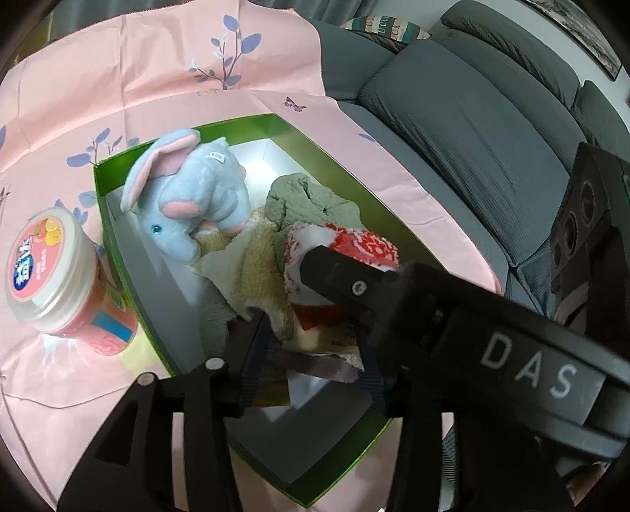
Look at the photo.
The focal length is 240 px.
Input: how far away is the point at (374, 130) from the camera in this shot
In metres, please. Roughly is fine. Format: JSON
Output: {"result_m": 0.53}
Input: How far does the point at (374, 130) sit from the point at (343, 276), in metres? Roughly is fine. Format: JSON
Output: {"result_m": 0.56}
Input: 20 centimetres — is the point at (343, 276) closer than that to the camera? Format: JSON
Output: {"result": true}
